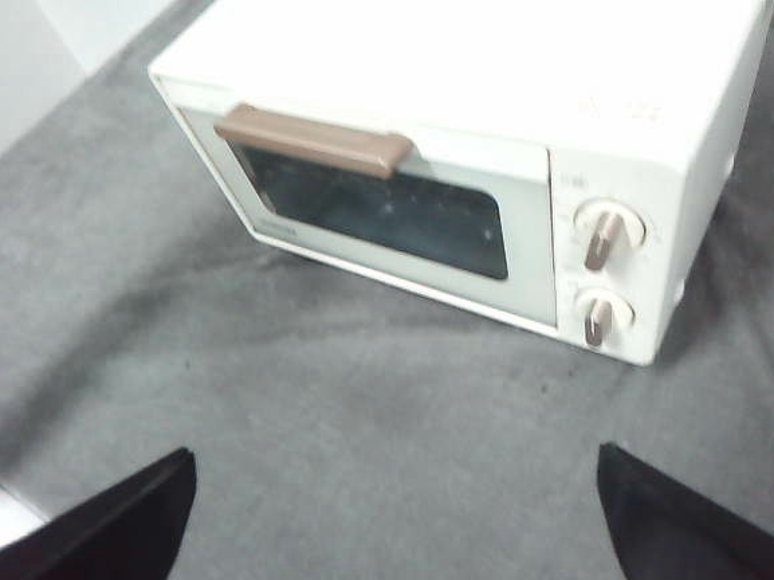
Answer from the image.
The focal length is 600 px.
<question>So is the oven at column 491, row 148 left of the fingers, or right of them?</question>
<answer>Going by the photo, right.</answer>
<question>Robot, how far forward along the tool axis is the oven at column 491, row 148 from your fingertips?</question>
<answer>229mm from the fingertips.</answer>
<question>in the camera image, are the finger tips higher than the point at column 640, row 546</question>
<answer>Yes.</answer>
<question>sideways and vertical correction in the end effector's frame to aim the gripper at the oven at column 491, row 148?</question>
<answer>Move 51mm right and 41mm up.</answer>
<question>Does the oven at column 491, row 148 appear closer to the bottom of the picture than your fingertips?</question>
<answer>No.</answer>
